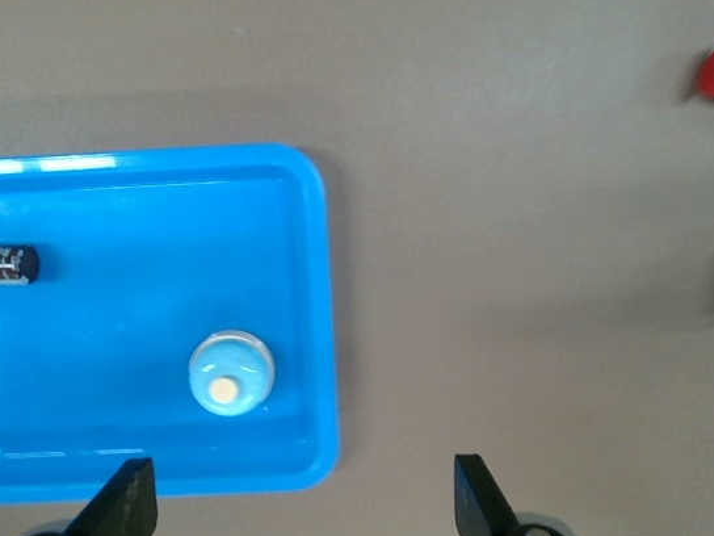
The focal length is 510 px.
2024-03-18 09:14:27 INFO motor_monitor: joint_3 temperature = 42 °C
what is distance of the point at column 231, row 372 to the camera
Use mm. Just the number.
362

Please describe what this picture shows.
The picture shows a blue tray on a greyish-brown surface, holding a round light blue object with a pale knob and a partly visible dark cylindrical object, with two black gripper fingers at the bottom edge and a red object partly visible at the upper right.

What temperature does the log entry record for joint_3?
The log entry records a temperature of 42 °C for joint_3.

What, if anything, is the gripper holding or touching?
Nothing; the gripper appears empty.

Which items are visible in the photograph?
Blue tray, round light blue object, dark cylindrical object, red object, black gripper fingers

In this picture, how far from the camera is the point at column 217, row 379? Use mm. Just the number.
358

Range to the point at column 395, row 488? Use mm. Just the number.
427

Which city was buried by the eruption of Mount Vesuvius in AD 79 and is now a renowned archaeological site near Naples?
The city was Pompeii.

